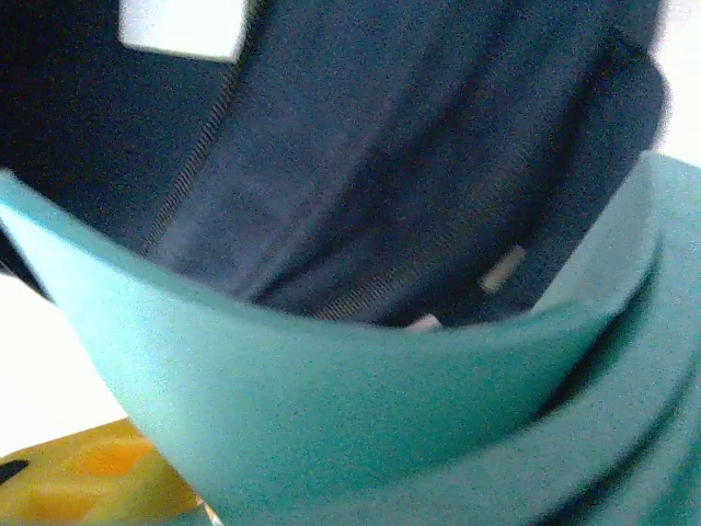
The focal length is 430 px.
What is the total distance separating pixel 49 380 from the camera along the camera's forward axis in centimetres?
34.1

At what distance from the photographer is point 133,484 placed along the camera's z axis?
6.1 cm

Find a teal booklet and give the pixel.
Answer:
(329, 406)

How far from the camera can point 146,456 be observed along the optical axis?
67mm

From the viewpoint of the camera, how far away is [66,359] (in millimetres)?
324

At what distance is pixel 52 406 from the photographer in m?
0.35

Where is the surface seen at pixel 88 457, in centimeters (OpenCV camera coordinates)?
(-4.4, 3.3, 7.2)

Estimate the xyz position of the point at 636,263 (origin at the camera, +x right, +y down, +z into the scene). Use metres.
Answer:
(0.042, 0.000, 0.062)

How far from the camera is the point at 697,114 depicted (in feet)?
0.49

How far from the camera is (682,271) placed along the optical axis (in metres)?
0.06

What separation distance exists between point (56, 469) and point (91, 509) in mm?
14

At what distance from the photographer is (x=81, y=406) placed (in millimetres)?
330
